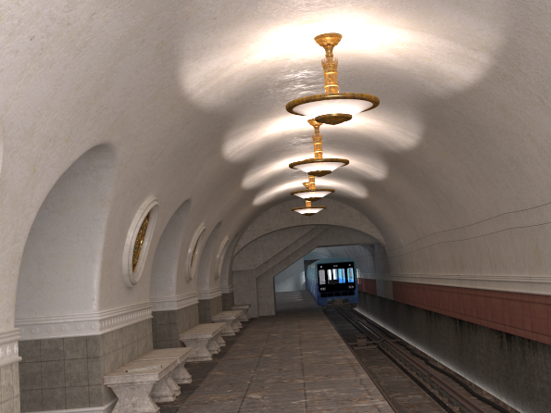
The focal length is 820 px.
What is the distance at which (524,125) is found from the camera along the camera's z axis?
920 centimetres

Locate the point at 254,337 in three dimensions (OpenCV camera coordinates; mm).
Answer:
(-507, 3176, 20024)

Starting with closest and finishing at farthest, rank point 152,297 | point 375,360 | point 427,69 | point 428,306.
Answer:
point 427,69, point 152,297, point 428,306, point 375,360

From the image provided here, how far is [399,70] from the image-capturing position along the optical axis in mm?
9960

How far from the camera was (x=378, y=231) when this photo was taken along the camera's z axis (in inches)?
1095

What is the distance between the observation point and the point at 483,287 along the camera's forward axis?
14.5m

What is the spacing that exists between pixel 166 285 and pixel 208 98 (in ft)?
20.9

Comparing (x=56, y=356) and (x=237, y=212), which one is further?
(x=237, y=212)

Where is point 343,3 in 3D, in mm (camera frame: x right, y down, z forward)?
(639, -1920, 7731)

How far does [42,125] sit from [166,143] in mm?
3789

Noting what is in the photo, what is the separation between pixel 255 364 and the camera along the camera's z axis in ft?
46.0

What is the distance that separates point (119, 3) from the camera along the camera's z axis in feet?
19.0

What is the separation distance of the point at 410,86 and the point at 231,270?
724 inches

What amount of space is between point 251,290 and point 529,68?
72.9ft

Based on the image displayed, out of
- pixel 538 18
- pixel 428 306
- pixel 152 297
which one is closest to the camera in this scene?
pixel 538 18

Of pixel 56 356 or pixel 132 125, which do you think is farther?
pixel 56 356

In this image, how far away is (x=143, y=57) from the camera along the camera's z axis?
277 inches

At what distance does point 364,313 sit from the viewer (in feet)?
139

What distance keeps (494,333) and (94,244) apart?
8.00 m

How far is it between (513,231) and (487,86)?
361 cm

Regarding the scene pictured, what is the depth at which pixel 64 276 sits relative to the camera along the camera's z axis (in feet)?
30.6

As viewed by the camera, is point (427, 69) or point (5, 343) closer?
point (5, 343)

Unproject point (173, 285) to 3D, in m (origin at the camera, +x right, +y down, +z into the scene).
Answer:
(-1.86, 1.45, 15.30)
